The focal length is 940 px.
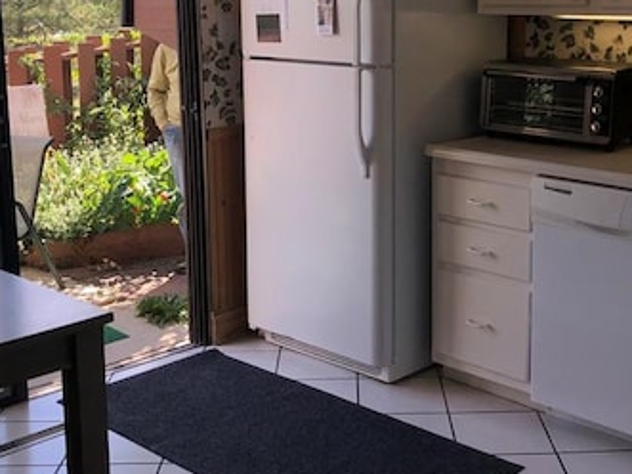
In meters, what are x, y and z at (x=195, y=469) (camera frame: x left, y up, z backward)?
(0.36, -0.70, -2.98)

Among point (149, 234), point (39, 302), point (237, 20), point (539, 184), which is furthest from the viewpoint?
point (149, 234)

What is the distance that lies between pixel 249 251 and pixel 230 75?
2.36ft

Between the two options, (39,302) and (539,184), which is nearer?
(39,302)

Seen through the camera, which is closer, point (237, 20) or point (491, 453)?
point (491, 453)

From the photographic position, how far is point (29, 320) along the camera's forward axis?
6.45 ft

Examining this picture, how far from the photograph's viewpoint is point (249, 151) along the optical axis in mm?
3749

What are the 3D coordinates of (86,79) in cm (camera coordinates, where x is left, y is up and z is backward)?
(125, 86, -520)

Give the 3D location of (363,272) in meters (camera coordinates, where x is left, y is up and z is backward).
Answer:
(-0.17, -0.13, -3.42)

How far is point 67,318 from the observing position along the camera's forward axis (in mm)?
1975

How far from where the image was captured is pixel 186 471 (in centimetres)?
297

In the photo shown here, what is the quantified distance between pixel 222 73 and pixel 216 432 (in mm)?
1429

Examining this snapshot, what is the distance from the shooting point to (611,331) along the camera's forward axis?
2.89 metres

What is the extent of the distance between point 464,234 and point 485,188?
0.65ft

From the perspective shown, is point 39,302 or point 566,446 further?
point 566,446

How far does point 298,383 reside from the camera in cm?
356

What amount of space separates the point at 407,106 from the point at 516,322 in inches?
32.8

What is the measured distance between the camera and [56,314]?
6.54 ft

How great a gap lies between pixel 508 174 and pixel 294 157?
2.84ft

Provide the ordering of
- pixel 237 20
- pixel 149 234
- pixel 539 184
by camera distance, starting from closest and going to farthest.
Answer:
1. pixel 539 184
2. pixel 237 20
3. pixel 149 234

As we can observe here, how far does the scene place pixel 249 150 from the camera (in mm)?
3747

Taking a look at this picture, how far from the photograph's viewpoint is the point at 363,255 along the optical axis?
3.40 meters

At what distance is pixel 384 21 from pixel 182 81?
38.3 inches
